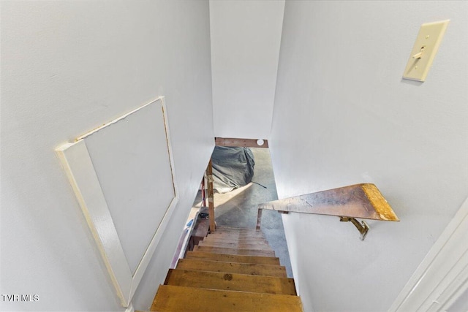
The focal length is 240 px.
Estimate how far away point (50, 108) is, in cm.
45.7
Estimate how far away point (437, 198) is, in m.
0.416
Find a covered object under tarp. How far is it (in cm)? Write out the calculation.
Location: (232, 167)
Edge pixels: (218, 192), (243, 147)
Apparent span = √((243 − 218)² + (192 − 147)²) = 51 px
True span ≈ 72.5 cm
Depth = focal length × true span / apparent span = 240 × 72.5 / 51 = 341.2 cm
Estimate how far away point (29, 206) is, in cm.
43.2
